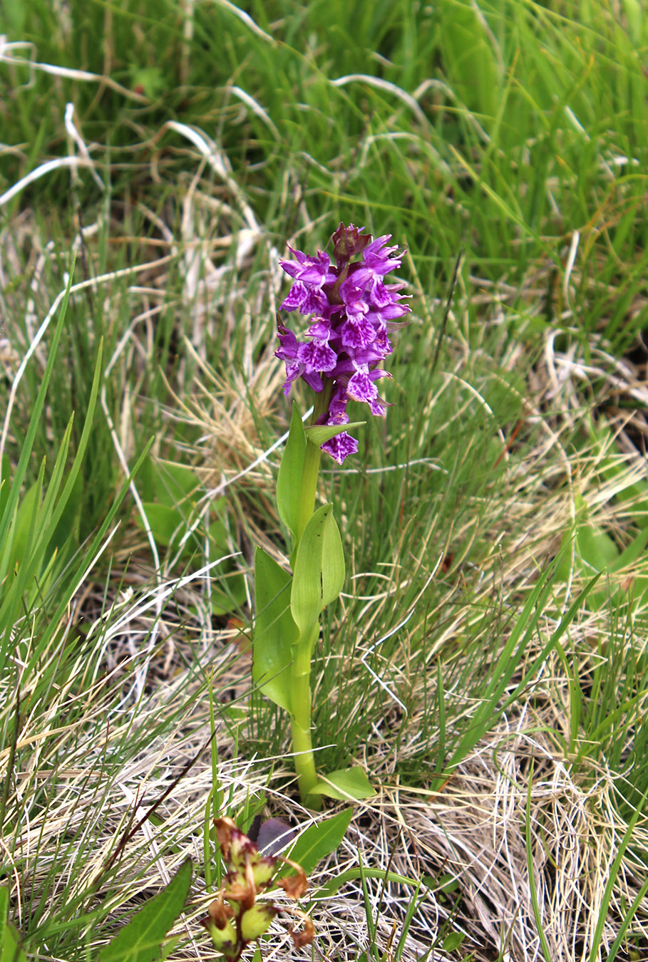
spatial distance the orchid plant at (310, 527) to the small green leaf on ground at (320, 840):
10.1cm
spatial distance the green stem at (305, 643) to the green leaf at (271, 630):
1.6cm
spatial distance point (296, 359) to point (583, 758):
18.1cm
